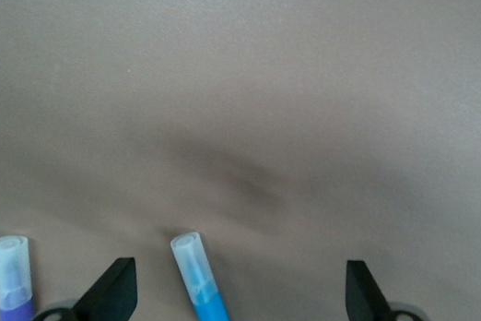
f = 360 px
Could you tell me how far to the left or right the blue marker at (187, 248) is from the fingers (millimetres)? 31 mm to the left
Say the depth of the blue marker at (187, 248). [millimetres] ~185 mm
